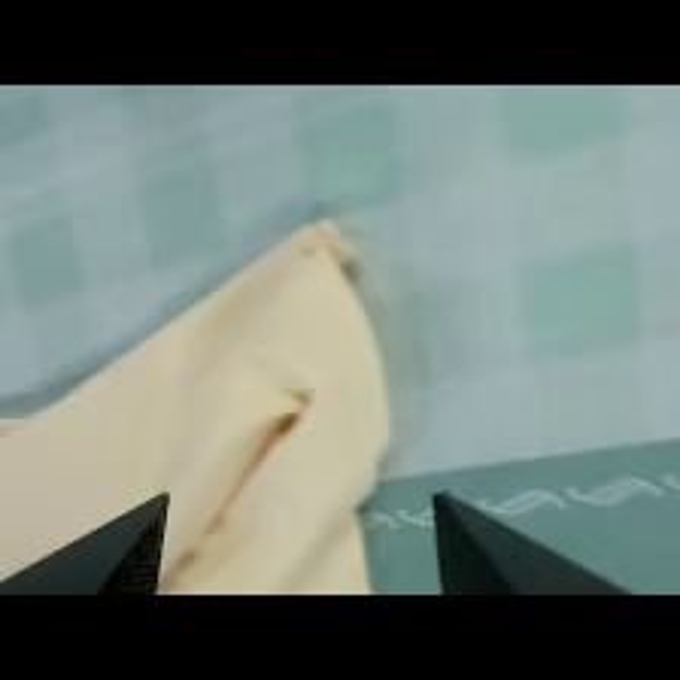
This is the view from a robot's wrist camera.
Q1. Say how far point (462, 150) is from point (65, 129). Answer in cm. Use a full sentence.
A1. The straight-line distance between point (462, 150) and point (65, 129) is 19.3 cm.

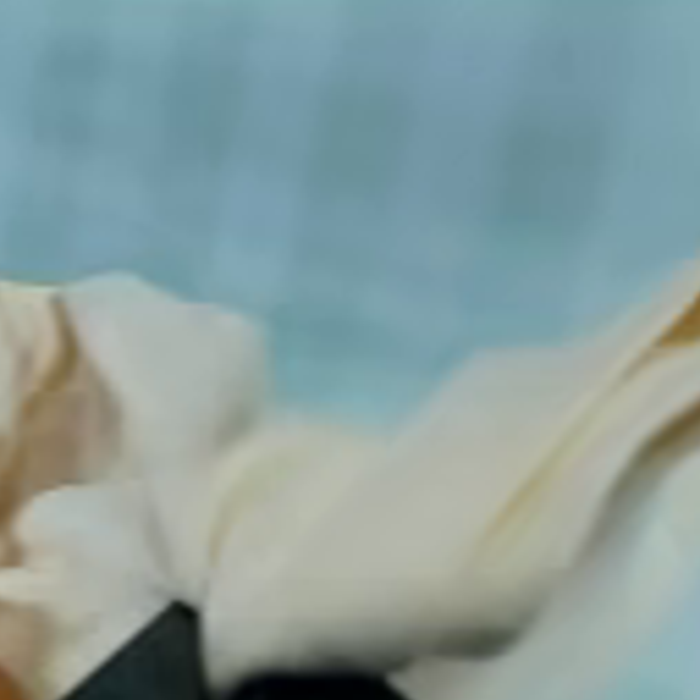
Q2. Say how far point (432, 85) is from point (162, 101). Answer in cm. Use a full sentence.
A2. The straight-line distance between point (432, 85) and point (162, 101) is 12.3 cm.

